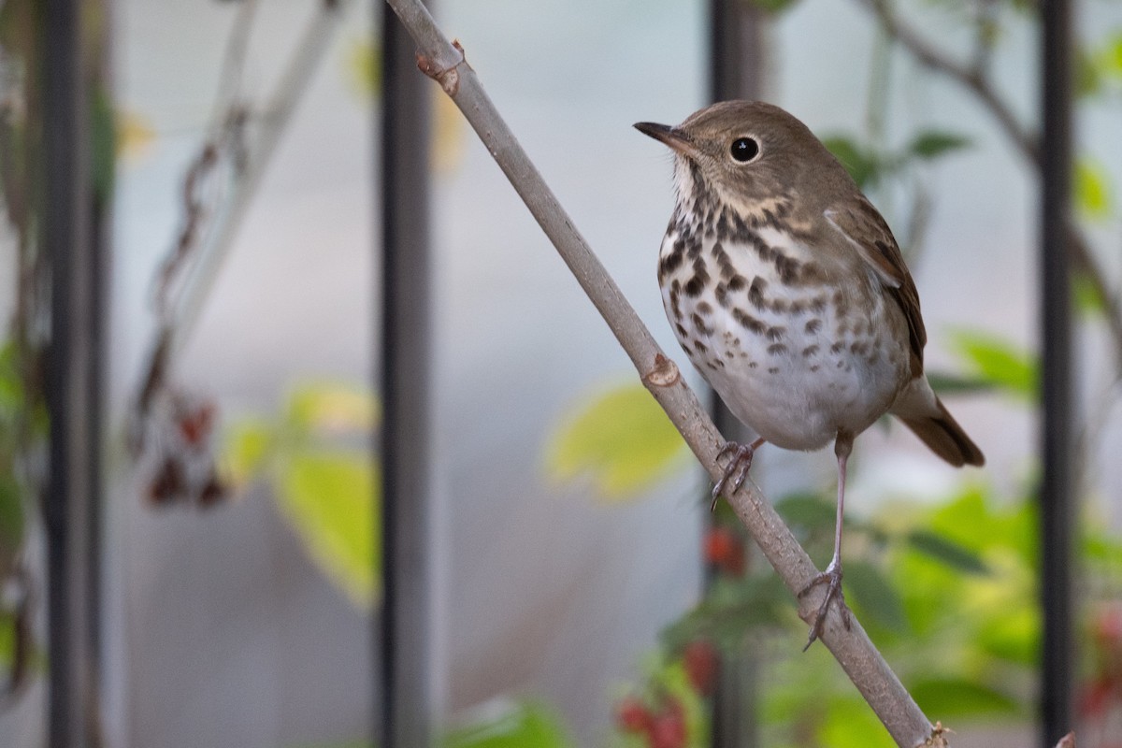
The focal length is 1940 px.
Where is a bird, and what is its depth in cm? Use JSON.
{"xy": [791, 297], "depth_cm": 42.5}
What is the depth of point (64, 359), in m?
0.63
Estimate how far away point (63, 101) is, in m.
0.63
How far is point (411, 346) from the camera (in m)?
0.61
